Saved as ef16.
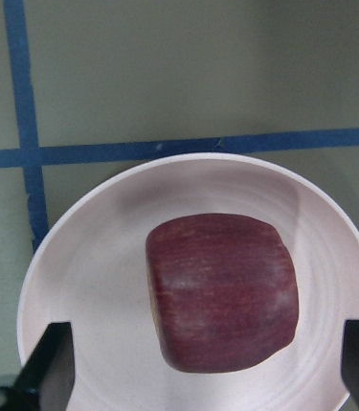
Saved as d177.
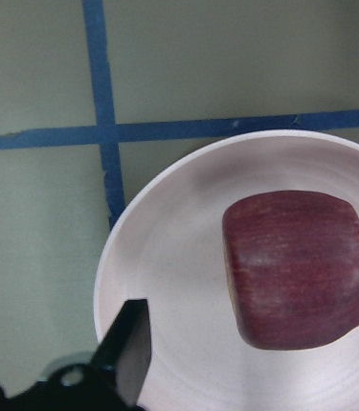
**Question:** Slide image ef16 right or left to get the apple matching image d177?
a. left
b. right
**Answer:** b

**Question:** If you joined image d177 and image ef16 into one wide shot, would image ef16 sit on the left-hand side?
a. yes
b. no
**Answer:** b

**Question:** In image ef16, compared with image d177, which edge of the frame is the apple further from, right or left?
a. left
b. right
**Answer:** b

